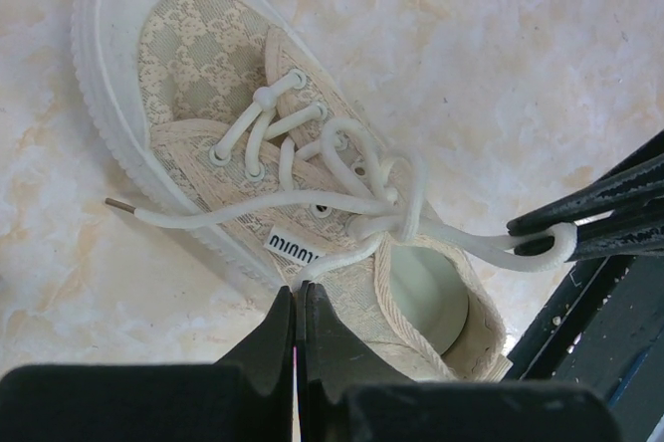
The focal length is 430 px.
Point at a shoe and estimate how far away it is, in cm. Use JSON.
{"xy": [242, 143], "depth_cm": 17.5}
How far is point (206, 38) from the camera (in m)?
0.178
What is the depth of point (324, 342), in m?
0.093
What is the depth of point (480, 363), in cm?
18.5
